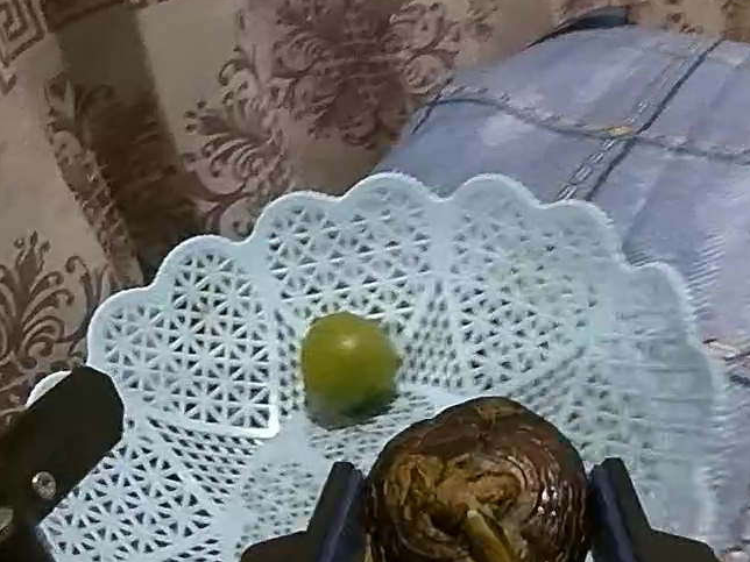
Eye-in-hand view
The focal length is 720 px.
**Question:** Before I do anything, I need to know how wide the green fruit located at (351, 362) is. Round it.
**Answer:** roughly 0.03 m

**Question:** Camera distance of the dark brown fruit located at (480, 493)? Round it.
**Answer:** Looks like 0.11 m.

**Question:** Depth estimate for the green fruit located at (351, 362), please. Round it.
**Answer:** It's about 0.24 m away.

